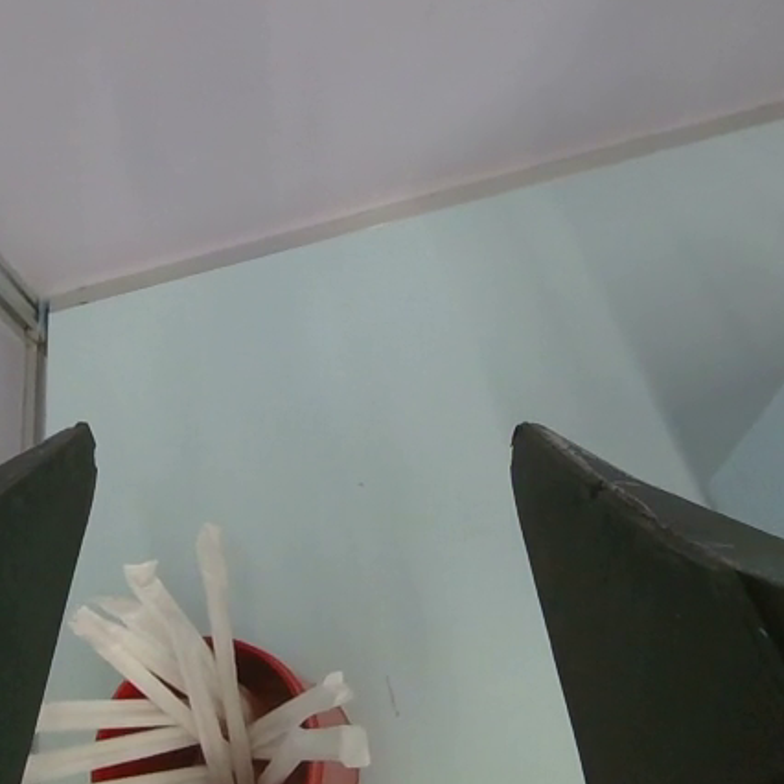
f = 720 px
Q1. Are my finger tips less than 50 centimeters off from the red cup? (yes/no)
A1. yes

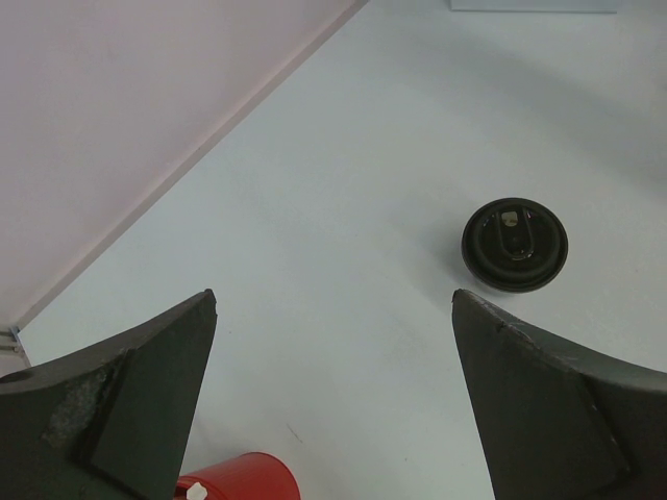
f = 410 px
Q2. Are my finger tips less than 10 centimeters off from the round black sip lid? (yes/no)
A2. no

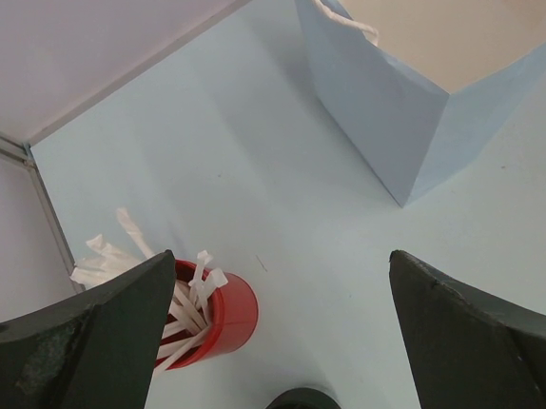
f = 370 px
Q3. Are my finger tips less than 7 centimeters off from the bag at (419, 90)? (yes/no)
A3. no

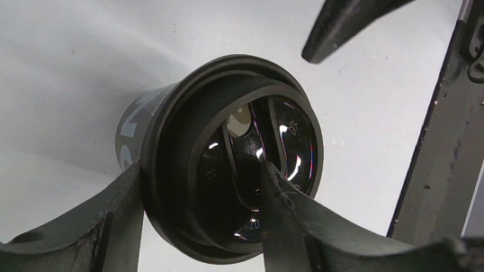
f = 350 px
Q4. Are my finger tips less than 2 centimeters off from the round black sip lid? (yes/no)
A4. no

